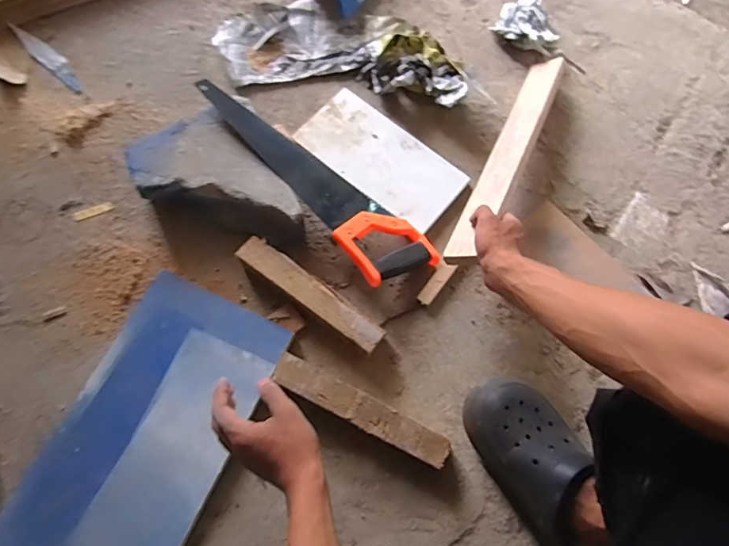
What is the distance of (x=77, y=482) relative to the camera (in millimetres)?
593

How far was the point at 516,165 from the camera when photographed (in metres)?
0.67

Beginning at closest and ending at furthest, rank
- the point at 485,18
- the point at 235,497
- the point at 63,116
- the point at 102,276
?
the point at 235,497 → the point at 102,276 → the point at 63,116 → the point at 485,18

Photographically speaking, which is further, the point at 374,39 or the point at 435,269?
the point at 374,39

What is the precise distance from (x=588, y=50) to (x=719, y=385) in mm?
754

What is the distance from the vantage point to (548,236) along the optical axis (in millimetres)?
726

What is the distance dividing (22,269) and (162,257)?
0.20 m

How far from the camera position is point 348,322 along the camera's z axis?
64.5 cm

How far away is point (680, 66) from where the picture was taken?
86.6 cm

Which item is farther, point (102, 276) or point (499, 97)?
point (499, 97)

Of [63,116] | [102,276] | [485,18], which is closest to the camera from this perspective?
[102,276]

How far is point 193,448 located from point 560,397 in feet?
1.67

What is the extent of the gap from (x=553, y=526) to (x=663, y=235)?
0.49 m

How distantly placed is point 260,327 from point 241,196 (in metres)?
0.19

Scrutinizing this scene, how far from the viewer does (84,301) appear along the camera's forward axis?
69.2 cm

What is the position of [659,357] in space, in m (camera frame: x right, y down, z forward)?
(0.236, 0.068, 0.370)

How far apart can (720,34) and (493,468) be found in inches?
35.60

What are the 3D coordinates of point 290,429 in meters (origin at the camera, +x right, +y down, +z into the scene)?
(-0.072, 0.155, 0.460)

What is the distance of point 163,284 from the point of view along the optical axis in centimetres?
67.9

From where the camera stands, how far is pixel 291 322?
0.68 metres

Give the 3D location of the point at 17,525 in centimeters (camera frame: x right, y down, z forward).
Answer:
(-42.5, 31.0, 57.6)

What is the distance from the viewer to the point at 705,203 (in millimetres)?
778
